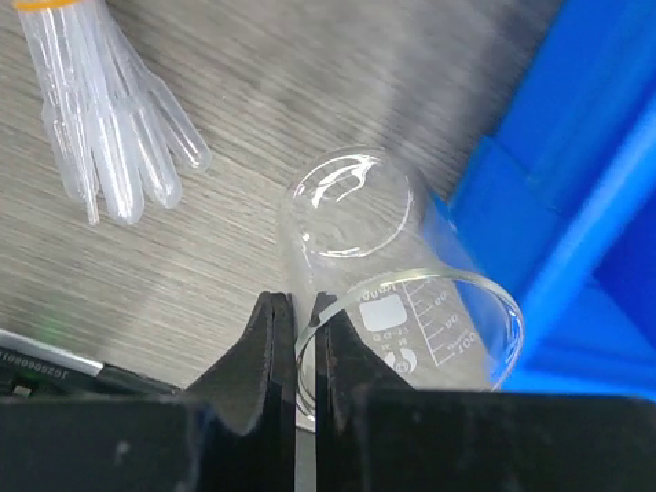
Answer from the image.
What is the depth value of point <647, 265>? Tell me briefly. Answer: Its depth is about 22.7 centimetres.
Which of point <237, 103> and point <531, 231> is the camera farther from? Tell me briefly. Answer: Point <237, 103> is the more distant one.
how far away is point <479, 74> from the camera in this shot
Tell me briefly. Answer: Roughly 20.6 centimetres.
Find which of point <43, 263> and point <537, 66> lies farther from the camera. Tell me briefly. Answer: point <43, 263>
Range to point <201, 172>? Tell me briefly. Answer: It's roughly 21.5 centimetres from the lens.
So how far is point <43, 263> from point <201, 172>? Tell me briefly. Answer: Looks like 8.2 centimetres.
